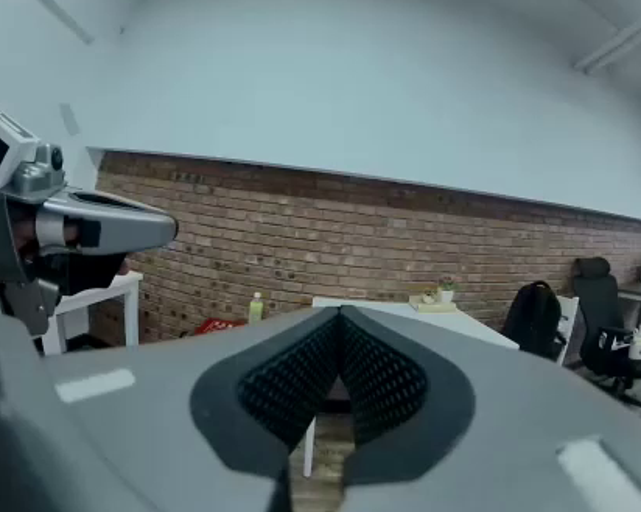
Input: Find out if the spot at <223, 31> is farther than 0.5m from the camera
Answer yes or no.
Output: Yes.
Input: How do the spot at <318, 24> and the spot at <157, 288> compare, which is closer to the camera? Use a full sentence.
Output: The spot at <318, 24> and the spot at <157, 288> differ in depth, and the closer of them is the spot at <318, 24>.
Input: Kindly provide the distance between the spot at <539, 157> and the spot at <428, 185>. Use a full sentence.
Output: The estimated distance from the spot at <428, 185> to the spot at <539, 157> is 0.83m.
